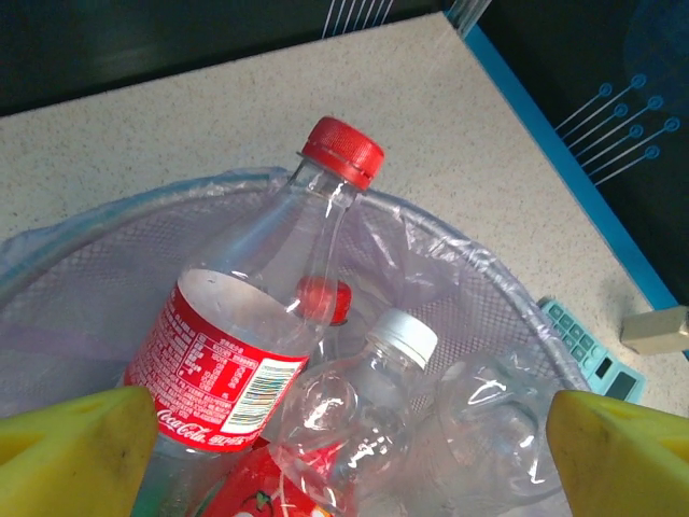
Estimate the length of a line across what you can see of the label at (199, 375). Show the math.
True span ≈ 5.6 cm
Edges: (143, 345), (270, 415)
Span in pixels = √((270 − 143)² + (415 − 345)²) = 145 px
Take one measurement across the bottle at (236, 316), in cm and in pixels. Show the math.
True span ≈ 5.7 cm
Edges: (178, 281), (306, 359)
Span in pixels = √((306 − 178)² + (359 − 281)²) = 150 px
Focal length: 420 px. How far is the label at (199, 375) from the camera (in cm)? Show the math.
Distance = focal length × true span ÷ span in pixels = 420 × 5.6 ÷ 145 = 16.2 cm
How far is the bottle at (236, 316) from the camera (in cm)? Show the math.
Distance = focal length × true span ÷ span in pixels = 420 × 5.7 ÷ 150 = 16.0 cm
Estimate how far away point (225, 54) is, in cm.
52.0
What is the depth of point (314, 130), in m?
0.158
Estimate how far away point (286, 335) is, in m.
0.158
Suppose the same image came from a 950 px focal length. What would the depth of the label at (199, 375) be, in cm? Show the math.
Distance = focal length × true span ÷ span in pixels = 950 × 5.6 ÷ 145 = 36.7 cm
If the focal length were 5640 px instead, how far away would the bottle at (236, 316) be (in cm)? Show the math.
Distance = focal length × true span ÷ span in pixels = 5640 × 5.7 ÷ 150 = 214.3 cm
